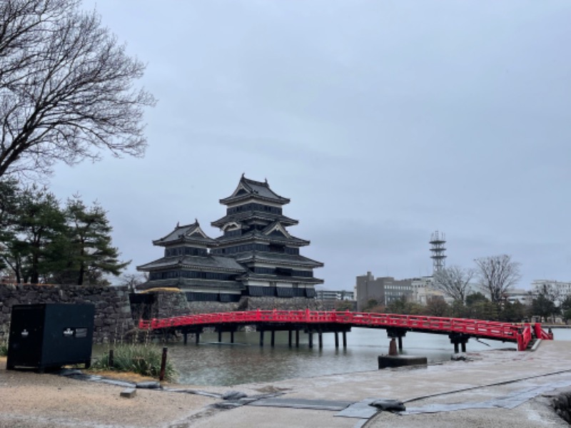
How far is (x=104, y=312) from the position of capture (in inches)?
1281

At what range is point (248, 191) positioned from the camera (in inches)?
2421

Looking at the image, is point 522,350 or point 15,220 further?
point 15,220

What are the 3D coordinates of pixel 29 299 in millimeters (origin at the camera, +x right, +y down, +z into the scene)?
(-15085, 5070, 28562)

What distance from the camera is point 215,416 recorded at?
671 centimetres

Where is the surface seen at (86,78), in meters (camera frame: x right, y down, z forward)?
(-5.06, -3.45, 12.30)

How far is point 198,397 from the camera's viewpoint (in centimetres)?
838

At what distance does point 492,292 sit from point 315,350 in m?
37.7

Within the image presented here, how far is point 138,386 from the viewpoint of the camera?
9383 millimetres

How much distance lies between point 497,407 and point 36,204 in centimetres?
3292

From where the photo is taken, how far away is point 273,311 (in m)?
33.1

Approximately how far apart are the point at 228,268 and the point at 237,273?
159 cm

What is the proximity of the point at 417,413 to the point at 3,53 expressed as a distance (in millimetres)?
11838

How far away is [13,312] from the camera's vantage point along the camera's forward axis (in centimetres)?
1115

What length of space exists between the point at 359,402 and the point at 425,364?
7.48 meters

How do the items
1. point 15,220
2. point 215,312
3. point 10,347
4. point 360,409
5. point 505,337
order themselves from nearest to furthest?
point 360,409 → point 10,347 → point 505,337 → point 15,220 → point 215,312

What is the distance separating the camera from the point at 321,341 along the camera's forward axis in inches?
1264

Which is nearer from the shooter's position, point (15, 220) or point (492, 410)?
point (492, 410)

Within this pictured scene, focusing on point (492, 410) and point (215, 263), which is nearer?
point (492, 410)

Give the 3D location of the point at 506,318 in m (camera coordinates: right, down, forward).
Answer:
(25.30, 11.98, 55.50)

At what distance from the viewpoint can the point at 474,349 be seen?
32.5 metres

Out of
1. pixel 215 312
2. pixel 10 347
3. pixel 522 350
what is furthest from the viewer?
pixel 215 312

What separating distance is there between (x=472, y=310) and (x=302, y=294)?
1991 centimetres
